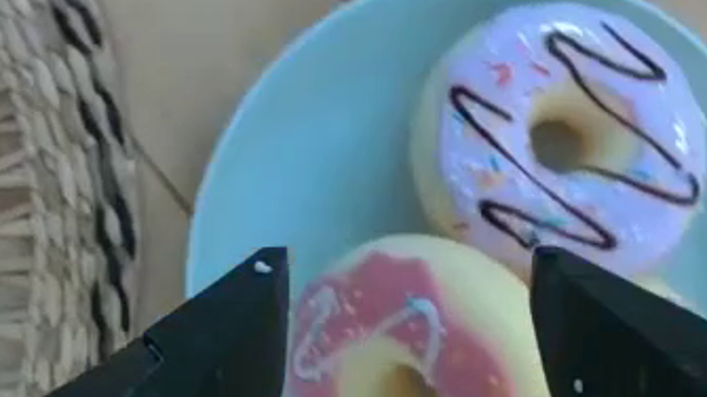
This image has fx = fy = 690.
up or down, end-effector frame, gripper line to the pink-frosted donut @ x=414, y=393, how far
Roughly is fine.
down: 6 cm
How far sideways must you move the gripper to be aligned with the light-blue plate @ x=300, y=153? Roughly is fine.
left: 3 cm
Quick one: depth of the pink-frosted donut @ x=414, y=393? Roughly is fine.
17 cm
